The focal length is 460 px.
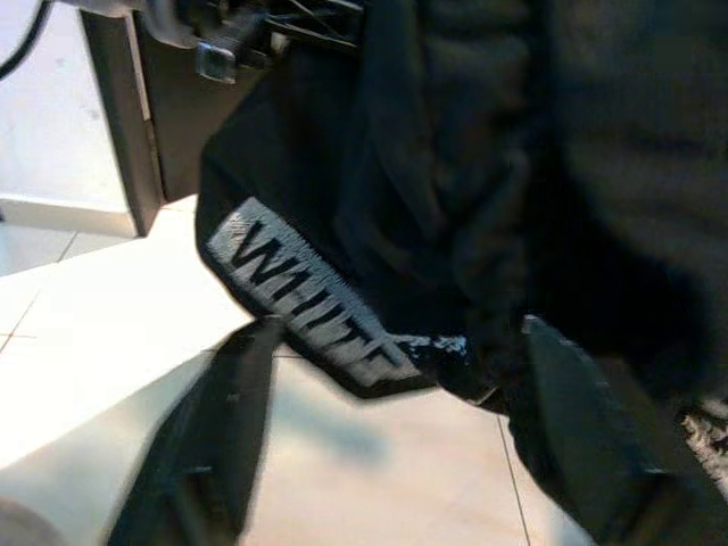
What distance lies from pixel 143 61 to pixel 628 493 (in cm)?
105.8

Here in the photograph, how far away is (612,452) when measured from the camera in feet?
0.244

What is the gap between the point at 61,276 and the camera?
96.6 centimetres

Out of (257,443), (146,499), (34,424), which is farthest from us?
(34,424)

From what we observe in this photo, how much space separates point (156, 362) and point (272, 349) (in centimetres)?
88.5

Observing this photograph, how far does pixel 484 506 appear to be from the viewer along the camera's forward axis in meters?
0.796

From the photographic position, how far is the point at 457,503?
2.609ft

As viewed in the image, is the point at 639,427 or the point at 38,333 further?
the point at 38,333

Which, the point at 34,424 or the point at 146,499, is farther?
the point at 34,424

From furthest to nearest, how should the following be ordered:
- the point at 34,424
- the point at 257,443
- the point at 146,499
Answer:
the point at 34,424 → the point at 257,443 → the point at 146,499

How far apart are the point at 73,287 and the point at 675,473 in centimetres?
110.8

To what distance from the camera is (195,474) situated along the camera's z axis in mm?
69

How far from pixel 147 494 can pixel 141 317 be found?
97.2 cm

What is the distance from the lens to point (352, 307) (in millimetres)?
314

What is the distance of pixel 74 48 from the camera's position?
2.726 ft

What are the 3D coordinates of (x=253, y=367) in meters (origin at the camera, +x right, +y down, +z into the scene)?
(-0.023, 0.020, 0.092)

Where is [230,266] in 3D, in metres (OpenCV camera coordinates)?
(-0.093, 0.000, 0.307)

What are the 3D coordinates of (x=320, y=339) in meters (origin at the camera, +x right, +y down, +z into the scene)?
(-0.036, 0.053, 0.338)

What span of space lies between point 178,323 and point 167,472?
94.2 cm

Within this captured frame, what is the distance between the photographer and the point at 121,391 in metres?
0.845

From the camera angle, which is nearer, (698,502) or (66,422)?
(698,502)

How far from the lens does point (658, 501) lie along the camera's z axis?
69 mm

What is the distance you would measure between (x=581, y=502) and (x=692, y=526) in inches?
0.75
